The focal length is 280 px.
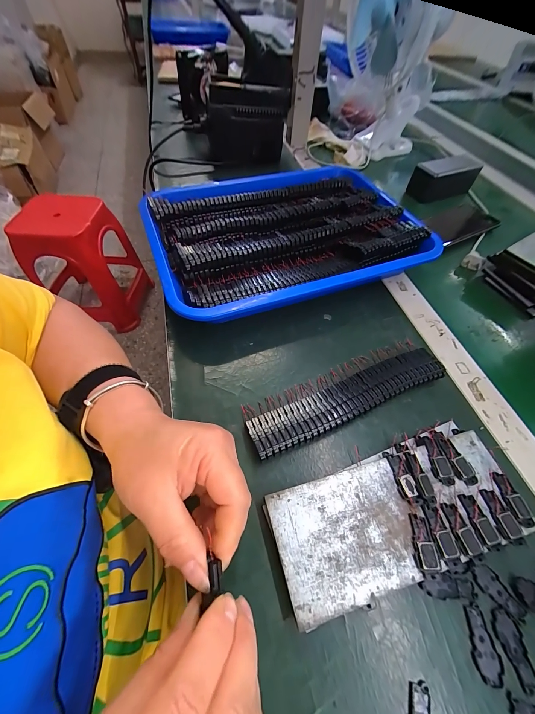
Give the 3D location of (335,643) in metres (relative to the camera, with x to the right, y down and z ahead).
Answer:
(0.045, 0.188, 0.181)

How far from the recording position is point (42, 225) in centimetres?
103.2

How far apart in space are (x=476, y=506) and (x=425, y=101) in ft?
2.870

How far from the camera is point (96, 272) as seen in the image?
1.103m

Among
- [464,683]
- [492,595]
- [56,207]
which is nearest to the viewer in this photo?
[464,683]

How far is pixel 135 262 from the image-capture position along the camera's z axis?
1.469 metres

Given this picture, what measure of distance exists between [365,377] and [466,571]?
16.6 cm

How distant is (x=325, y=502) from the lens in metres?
0.213

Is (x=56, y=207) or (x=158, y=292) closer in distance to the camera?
(x=56, y=207)

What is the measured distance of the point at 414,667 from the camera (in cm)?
17.7

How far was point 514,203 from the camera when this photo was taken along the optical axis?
20.31 inches

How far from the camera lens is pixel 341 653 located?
0.179m

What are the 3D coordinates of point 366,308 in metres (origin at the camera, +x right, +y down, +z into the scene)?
(0.127, -0.063, 0.355)

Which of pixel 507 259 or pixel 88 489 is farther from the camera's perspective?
pixel 507 259

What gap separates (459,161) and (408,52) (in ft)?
0.699

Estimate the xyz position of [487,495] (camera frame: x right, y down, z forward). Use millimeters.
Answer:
(175, 111, 220)

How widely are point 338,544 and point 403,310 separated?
28.2 centimetres

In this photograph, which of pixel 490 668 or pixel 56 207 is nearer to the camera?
pixel 490 668

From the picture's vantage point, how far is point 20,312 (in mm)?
233

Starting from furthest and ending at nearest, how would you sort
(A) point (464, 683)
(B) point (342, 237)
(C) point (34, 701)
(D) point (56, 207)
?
(D) point (56, 207) → (B) point (342, 237) → (A) point (464, 683) → (C) point (34, 701)

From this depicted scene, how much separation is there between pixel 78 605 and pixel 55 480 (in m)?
0.077

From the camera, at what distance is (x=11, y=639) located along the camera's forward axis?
0.142 meters

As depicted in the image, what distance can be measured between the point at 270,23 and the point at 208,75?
1.564 metres
